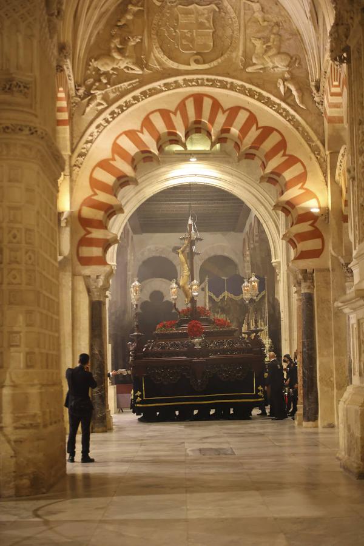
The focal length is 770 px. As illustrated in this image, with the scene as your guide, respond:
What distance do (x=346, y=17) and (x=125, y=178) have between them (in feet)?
17.0

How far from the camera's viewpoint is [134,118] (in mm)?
11148

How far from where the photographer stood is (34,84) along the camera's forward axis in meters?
6.23

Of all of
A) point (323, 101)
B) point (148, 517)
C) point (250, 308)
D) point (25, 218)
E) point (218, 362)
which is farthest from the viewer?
point (250, 308)

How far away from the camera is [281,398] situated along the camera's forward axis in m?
13.3

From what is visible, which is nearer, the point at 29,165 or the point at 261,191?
the point at 29,165

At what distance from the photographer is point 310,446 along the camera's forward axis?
8586mm

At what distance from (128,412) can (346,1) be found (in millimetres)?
12652

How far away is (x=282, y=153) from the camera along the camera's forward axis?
1121 centimetres

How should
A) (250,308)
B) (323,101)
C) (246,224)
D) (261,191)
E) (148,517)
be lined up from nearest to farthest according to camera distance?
(148,517) → (323,101) → (261,191) → (250,308) → (246,224)

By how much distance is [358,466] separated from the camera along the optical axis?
596cm

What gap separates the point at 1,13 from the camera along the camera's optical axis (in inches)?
246

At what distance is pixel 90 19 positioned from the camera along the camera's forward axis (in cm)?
1079

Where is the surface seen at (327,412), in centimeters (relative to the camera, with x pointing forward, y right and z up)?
(1088, 206, -196)

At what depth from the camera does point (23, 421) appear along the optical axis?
5770 mm

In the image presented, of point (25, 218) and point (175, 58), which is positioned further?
point (175, 58)

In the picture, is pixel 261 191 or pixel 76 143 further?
pixel 261 191

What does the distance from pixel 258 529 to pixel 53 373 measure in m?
2.74

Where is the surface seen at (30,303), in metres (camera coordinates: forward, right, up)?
(5.95, -1.17, -0.23)

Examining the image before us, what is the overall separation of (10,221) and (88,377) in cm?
258

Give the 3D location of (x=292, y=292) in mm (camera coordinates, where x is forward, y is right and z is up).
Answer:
(15820, 2256, -392)

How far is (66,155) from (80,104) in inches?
30.9

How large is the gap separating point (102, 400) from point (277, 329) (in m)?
8.63
